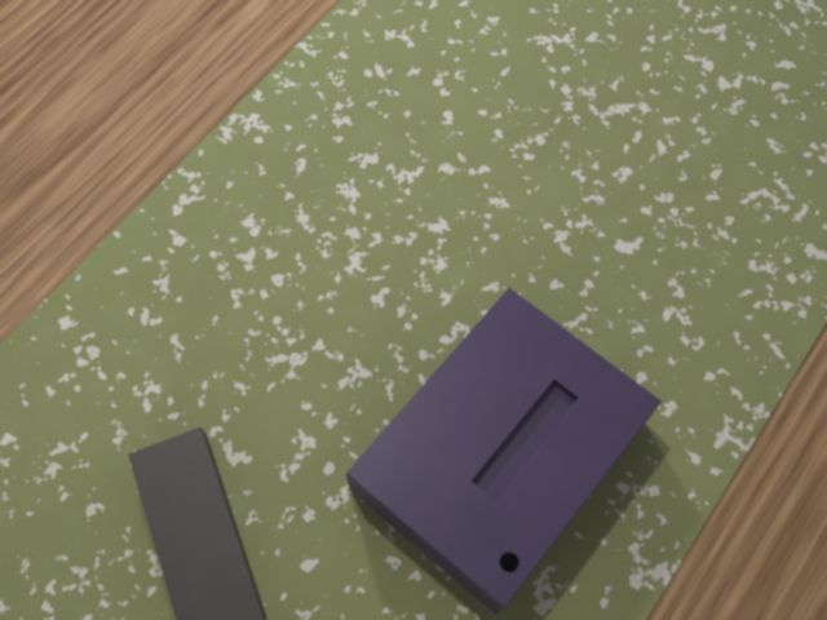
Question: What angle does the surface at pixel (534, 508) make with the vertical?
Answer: Around 90 degrees

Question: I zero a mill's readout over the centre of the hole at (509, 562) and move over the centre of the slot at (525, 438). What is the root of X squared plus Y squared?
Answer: Around 5 cm

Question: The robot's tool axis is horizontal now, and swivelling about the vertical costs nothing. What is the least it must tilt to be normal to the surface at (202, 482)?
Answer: Around 90 degrees

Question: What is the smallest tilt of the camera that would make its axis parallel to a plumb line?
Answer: Around 23 degrees

